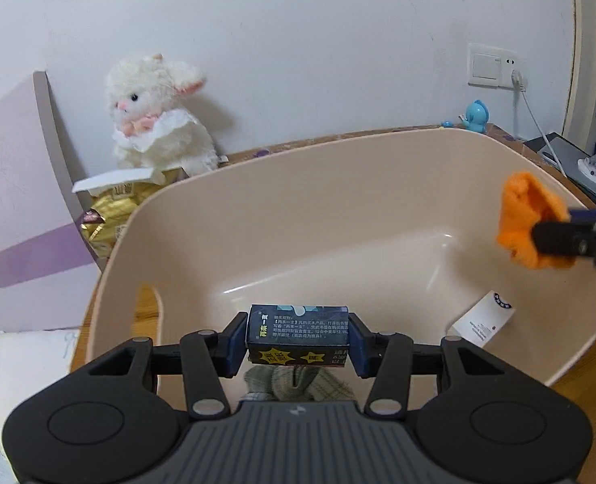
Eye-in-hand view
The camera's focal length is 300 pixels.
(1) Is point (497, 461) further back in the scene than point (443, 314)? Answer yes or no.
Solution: no
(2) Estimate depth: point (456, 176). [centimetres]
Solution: 24.9 cm
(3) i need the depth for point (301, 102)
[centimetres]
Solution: 48.2 cm
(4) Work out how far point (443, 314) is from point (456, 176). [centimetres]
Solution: 12.7 cm
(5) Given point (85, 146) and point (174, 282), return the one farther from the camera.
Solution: point (85, 146)
